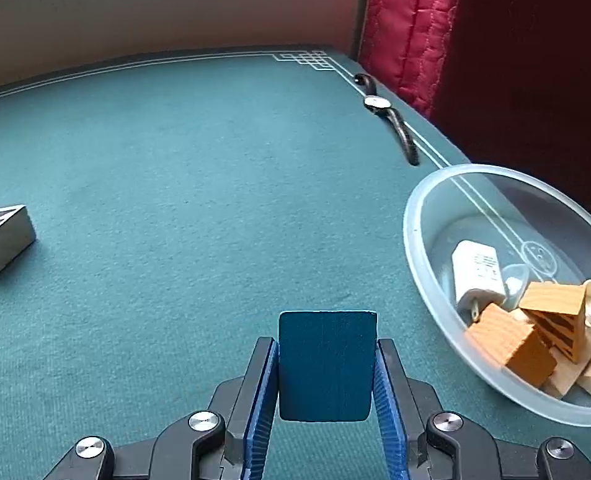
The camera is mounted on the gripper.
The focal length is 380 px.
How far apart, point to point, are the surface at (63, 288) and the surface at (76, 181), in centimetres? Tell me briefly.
The 3D distance between the surface at (63, 288) and the surface at (76, 181) comes to 10.3 cm.
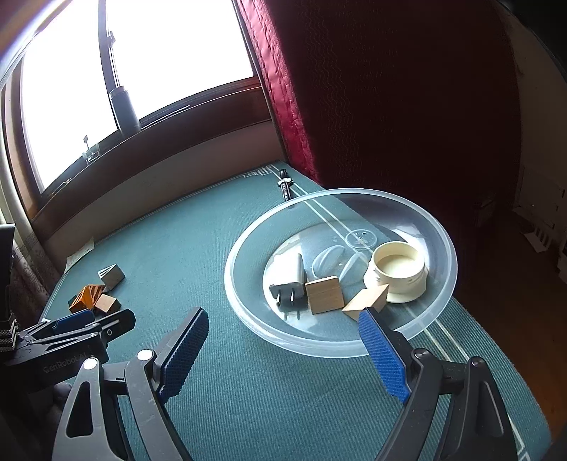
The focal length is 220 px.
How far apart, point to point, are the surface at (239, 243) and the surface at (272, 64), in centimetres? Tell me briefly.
The 3D distance between the surface at (239, 243) and the surface at (272, 64) comes to 40.2 cm.
